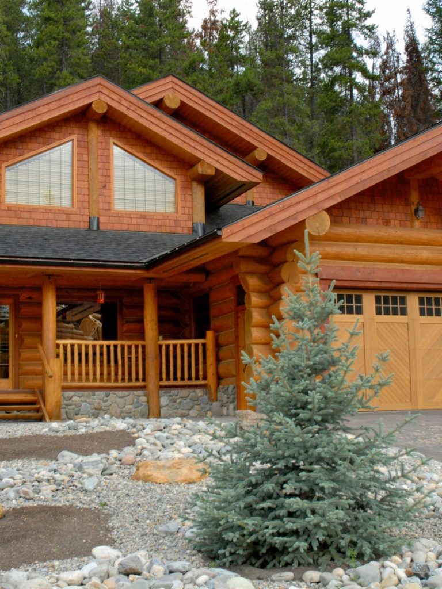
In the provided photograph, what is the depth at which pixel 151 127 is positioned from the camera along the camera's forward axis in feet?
49.3

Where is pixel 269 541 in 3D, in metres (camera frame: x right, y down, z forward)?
(0.33, 1.68, 5.00)

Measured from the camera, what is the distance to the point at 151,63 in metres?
34.5

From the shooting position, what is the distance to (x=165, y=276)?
44.1 feet

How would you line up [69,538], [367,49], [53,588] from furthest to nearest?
[367,49] → [69,538] → [53,588]

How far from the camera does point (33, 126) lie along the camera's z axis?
14570 mm

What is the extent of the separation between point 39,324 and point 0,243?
2.41 m

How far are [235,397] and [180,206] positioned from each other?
4684 millimetres

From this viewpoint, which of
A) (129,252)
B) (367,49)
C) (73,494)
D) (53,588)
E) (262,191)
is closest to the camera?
(53,588)

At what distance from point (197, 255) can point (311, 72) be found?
29.4 meters

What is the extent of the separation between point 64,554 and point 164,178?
1107 cm

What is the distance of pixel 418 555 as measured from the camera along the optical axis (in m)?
5.22

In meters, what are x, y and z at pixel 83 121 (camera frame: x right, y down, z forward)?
(-2.86, -3.59, 15.30)

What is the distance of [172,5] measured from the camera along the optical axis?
36.4m

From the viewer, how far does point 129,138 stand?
51.1 feet

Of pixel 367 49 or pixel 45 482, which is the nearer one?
pixel 45 482

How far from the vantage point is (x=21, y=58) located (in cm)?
3878

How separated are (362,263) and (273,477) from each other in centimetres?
783

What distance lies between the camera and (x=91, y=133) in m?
15.2

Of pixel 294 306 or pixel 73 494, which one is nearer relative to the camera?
pixel 294 306

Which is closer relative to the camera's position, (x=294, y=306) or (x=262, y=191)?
(x=294, y=306)

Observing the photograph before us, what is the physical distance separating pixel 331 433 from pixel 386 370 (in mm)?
7727

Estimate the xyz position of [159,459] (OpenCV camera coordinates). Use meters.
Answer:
(-0.73, 1.97, 8.82)
